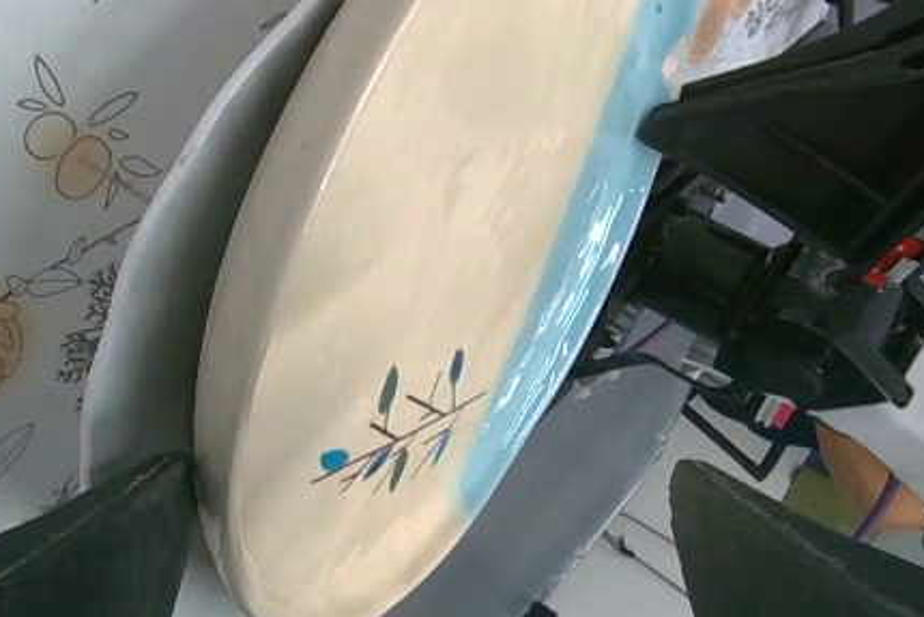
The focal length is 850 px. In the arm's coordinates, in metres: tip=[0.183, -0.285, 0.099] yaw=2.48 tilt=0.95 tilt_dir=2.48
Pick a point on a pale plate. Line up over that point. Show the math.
Pale plate: at (443, 205)
Going straight down, the gripper lands at: (303, 391)
Gap right in the image ≈ 0.048 m
Gap up in the image ≈ 0.012 m
Image right, in the arm's axes = (cos(yaw), sin(yaw)) = (cos(2.48), sin(2.48)) = (-0.789, 0.614)
Image up, in the arm's axes = (-sin(yaw), cos(yaw)) = (-0.614, -0.789)
Move = gap right · image right + gap up · image up = 0.048 · (-0.789, 0.614) + 0.012 · (-0.614, -0.789) = (-0.045, 0.020) m
New position = tip + move = (0.183, -0.285) + (-0.045, 0.020) = (0.138, -0.265) m
Length of the move = √((-0.045)² + 0.020²) = 0.049 m
Lined up to begin with (within 0.02 m)? 0.049 ≥ 0.02, so no
